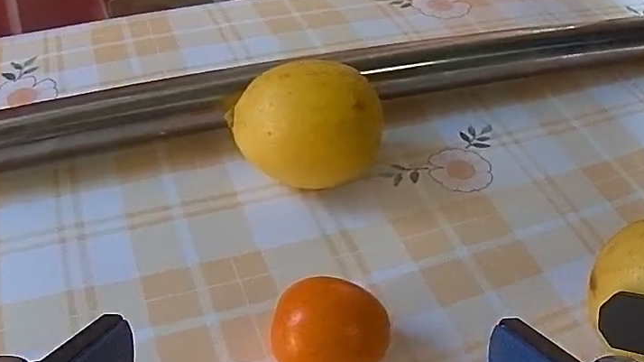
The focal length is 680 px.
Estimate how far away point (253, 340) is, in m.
0.237
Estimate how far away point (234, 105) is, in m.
0.311
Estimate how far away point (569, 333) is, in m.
0.243
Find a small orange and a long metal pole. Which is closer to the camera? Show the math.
Small orange: at (327, 328), depth ~ 21.1 cm
Long metal pole: at (102, 120), depth ~ 29.4 cm
Compare the depths: 21.1 < 29.4
Answer: small orange
